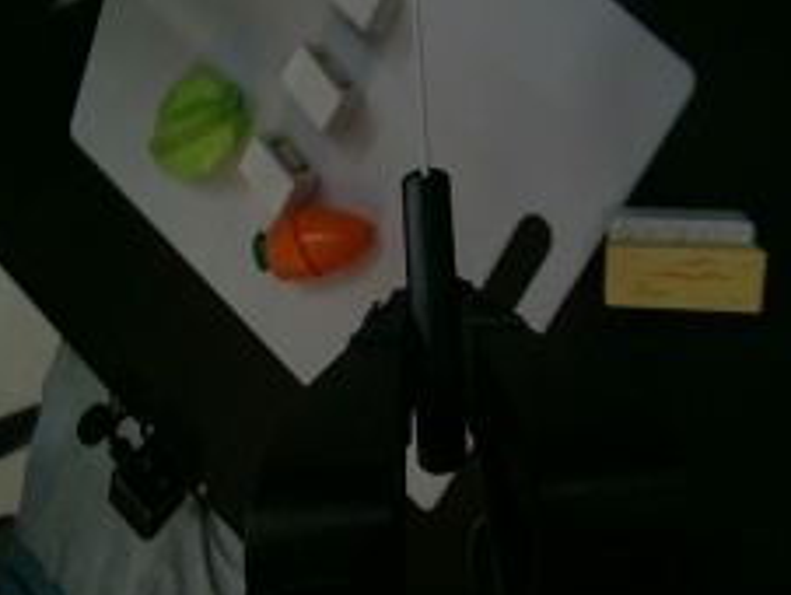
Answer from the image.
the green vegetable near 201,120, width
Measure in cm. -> About 5.5 centimeters.
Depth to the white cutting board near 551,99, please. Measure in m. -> Roughly 0.316 meters.
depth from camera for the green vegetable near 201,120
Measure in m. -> I'd estimate 0.350 meters.
